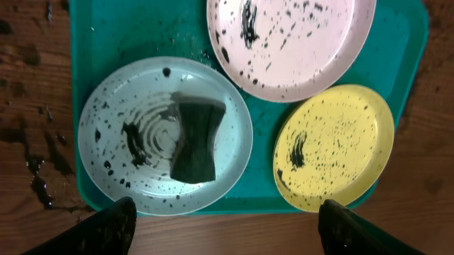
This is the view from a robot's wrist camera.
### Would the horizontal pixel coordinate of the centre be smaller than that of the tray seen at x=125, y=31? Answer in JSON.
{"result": "no"}

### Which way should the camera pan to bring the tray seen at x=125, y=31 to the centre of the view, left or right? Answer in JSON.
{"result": "left"}

